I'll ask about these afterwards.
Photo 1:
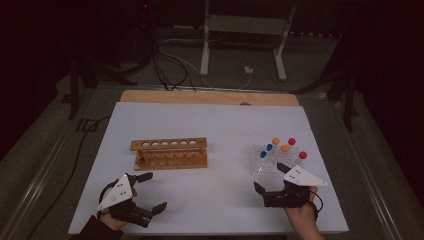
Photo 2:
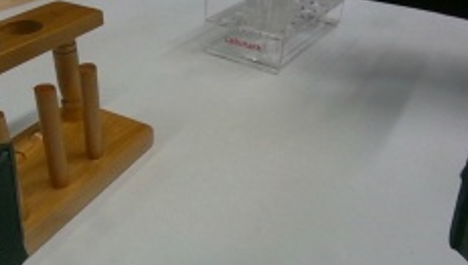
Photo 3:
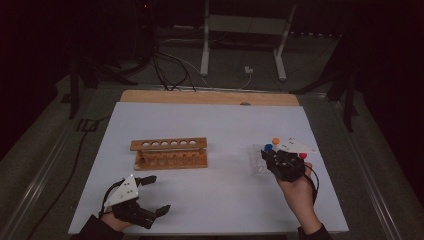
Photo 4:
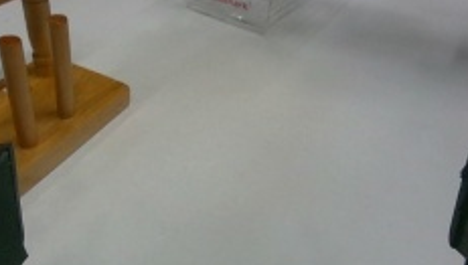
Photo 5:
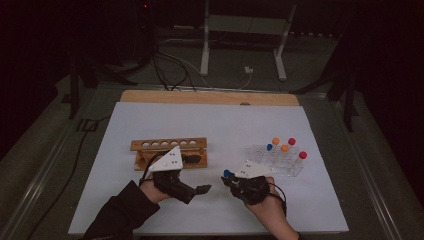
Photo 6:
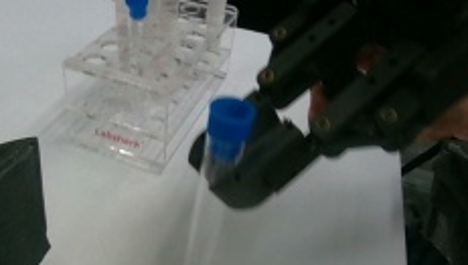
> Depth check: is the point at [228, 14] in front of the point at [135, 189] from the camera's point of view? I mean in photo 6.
no
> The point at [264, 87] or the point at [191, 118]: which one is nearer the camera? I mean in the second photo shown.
the point at [191, 118]
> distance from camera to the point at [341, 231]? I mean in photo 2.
23.9 centimetres
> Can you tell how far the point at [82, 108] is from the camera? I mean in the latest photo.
36.4 centimetres
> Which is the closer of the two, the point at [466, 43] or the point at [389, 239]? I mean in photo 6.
the point at [466, 43]
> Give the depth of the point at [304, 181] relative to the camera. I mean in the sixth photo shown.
34.2 centimetres
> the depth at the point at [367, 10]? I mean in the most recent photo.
19.0 centimetres
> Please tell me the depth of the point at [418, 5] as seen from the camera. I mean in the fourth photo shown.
47.6 centimetres
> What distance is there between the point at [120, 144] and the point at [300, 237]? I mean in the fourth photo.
11.1 centimetres
